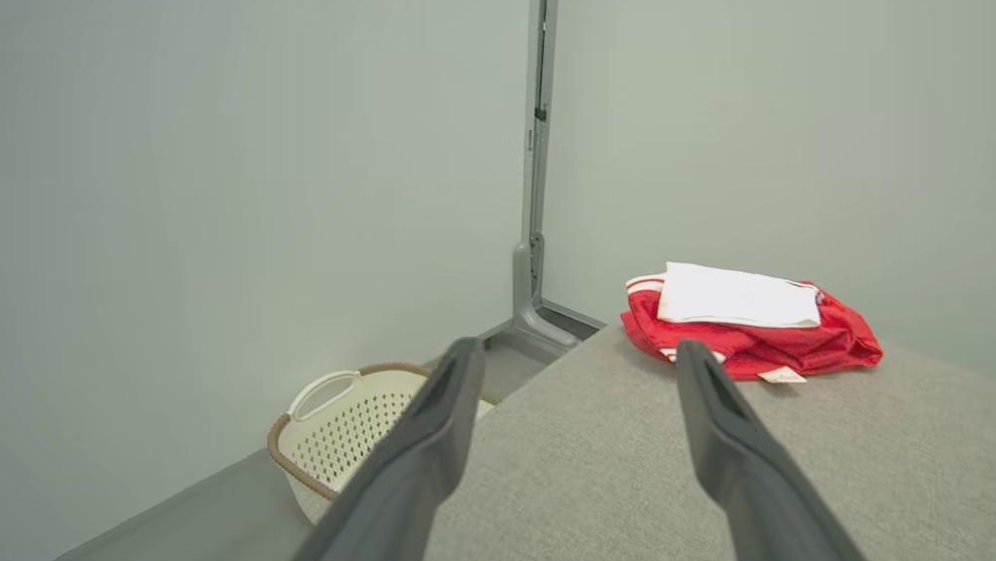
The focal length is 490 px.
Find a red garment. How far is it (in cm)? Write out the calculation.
Pixel: (830, 348)
Opposite edges: (623, 321), (877, 343)
Apparent size = sqrt((877 - 623)^2 + (343 - 321)^2) = 255 px
True size ≈ 23.0 cm
Distance = focal length * true size / apparent size = 490 * 23.0 / 255 = 44.2 cm
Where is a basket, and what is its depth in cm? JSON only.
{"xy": [323, 437], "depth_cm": 68.5}
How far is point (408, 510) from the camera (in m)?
0.071
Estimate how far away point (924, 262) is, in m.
0.706
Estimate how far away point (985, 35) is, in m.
0.579
